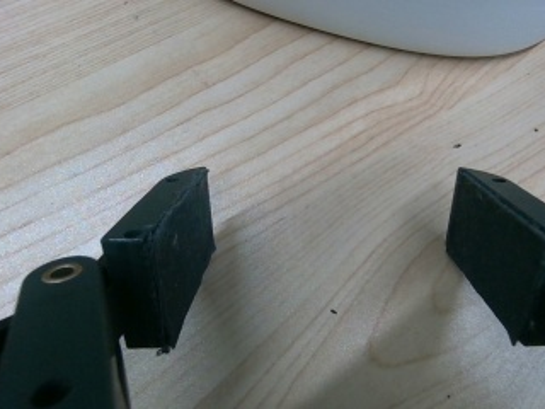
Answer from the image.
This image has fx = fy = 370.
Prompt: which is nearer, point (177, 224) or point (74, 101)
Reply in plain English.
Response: The nearer one is point (177, 224).

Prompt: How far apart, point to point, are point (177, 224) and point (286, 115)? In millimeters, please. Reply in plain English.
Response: It's about 64 mm.

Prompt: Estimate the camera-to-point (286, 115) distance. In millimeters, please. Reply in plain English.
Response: About 126 mm.

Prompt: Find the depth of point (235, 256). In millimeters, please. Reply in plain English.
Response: It's about 106 mm away.

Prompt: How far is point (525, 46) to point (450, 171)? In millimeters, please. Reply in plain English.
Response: Around 63 mm, point to point.

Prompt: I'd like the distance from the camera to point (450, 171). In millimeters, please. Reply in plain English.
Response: Looks like 112 mm.

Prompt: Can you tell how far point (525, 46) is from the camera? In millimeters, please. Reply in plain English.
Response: Close to 128 mm.

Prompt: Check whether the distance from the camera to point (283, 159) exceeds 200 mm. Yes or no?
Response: no

